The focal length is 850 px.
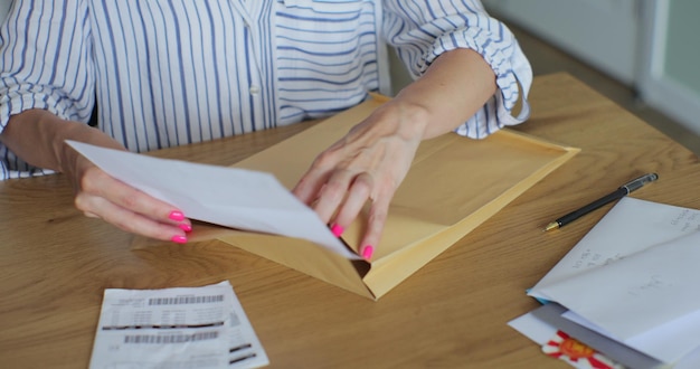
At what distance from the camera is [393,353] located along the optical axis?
789 millimetres

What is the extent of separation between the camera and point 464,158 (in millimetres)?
1131

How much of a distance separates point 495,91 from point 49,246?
2.07 ft

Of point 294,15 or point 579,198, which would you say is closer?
point 579,198

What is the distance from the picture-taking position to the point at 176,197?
0.86 m

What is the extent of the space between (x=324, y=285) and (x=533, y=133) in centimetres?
48

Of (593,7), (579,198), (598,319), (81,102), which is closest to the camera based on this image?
(598,319)

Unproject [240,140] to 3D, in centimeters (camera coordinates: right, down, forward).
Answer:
(-16, -6, 124)

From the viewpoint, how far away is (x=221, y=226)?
0.92 meters

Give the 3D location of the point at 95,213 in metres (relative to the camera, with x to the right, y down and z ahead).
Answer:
(-0.28, 0.03, 0.94)

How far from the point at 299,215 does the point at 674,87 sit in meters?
2.56

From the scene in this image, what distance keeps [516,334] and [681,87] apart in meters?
2.41

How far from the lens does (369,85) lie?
1.48m

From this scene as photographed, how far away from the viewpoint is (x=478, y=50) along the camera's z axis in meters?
1.18

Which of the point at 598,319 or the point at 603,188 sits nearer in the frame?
the point at 598,319

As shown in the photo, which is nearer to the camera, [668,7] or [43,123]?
[43,123]

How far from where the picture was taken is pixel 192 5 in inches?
51.4

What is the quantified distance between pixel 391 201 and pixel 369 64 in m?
0.52

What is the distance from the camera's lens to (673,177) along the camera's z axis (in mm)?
1075

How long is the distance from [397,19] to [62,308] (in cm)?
75

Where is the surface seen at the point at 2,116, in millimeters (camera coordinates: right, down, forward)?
(-464, -90, 1132)

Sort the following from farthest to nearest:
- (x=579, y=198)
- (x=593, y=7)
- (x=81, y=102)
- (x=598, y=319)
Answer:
1. (x=593, y=7)
2. (x=81, y=102)
3. (x=579, y=198)
4. (x=598, y=319)

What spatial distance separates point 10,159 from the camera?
121cm
